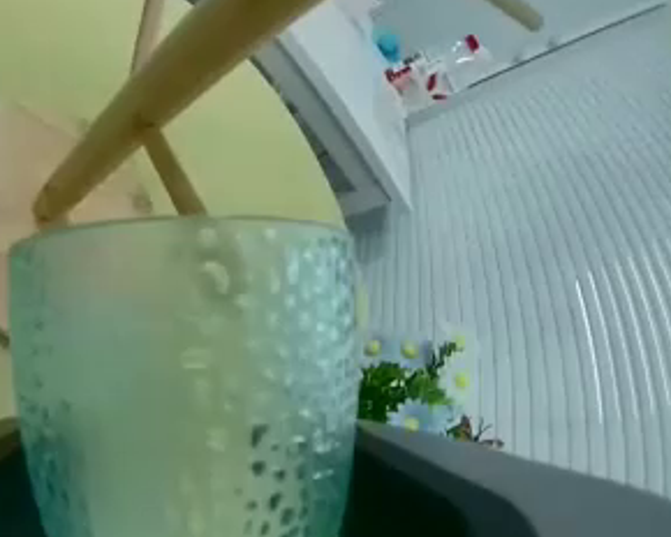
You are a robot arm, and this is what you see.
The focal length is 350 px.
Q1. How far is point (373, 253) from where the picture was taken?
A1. 739 mm.

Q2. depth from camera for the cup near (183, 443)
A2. 51 mm.

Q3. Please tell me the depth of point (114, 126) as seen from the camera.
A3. 99 mm.

